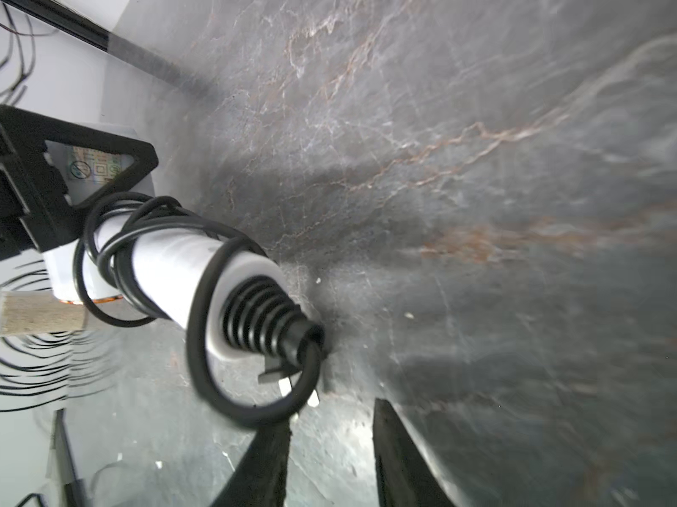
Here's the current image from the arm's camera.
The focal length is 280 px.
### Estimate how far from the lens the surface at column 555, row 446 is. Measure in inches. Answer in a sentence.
The camera is separated from the surface at column 555, row 446 by 3.0 inches.

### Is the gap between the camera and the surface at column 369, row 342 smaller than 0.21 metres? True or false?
true

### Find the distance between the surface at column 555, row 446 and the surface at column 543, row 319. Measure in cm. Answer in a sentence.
The surface at column 555, row 446 and the surface at column 543, row 319 sit about 3.0 centimetres from each other.

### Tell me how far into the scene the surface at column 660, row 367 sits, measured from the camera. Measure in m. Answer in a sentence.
Seen from the camera, the surface at column 660, row 367 lies at a depth of 0.065 metres.

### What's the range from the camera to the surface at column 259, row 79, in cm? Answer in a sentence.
From the lens, the surface at column 259, row 79 is about 17.9 centimetres away.

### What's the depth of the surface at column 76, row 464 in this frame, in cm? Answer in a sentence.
The surface at column 76, row 464 lies at roughly 44.0 centimetres from the camera.

